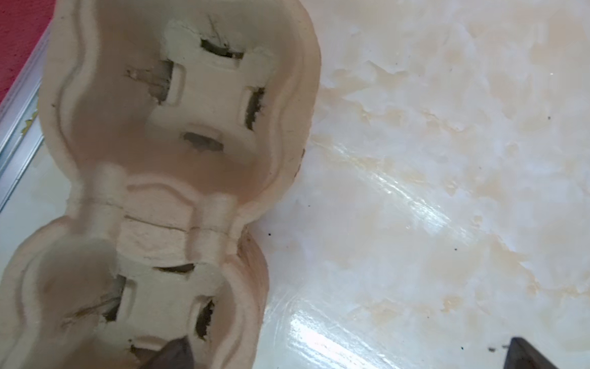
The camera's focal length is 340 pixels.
> Distance from the point at [258, 150] to the point at [9, 127]? Answer in cm. Use a full sentence.
The straight-line distance between the point at [9, 127] and the point at [258, 150] is 19.2 cm.
> Looking at this photo, what's the depth of the point at [82, 173]? Answer in cm. Use a full sentence.
Measured from the camera, the point at [82, 173] is 15.5 cm away.
> Can you tell how far the point at [258, 147] is from the camera? Answer in cm. Use a full sentence.
The camera is separated from the point at [258, 147] by 18.1 cm.
> Is the point at [227, 108] more in the foreground than the point at [389, 85]?
Yes.
> Depth reading at the point at [9, 127]? Answer in cm. Use a full sentence.
The point at [9, 127] appears at a camera distance of 26.3 cm.
> Checking: how far is the point at [82, 173] from the point at [227, 108]? Answer in cm. Use a full sentence.
The straight-line distance between the point at [82, 173] and the point at [227, 108] is 6.9 cm.
> What distance is the point at [258, 150] from the camera at? Answer in cm. Use a full sentence.
By my estimate, the point at [258, 150] is 18.1 cm from the camera.
> I'd like the distance from the camera to the point at [153, 48]. Answer in cm. Use a full sentence.
In camera coordinates, the point at [153, 48] has a depth of 17.9 cm.
